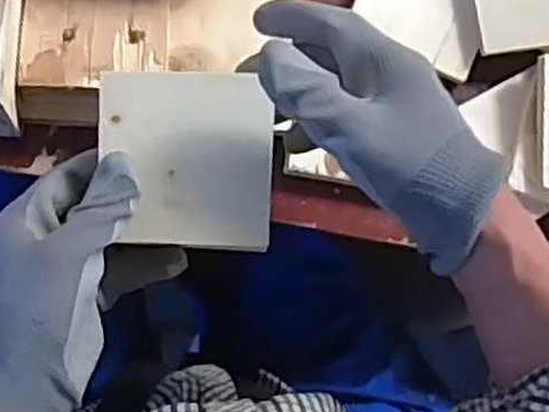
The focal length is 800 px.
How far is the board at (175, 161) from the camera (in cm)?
42.4
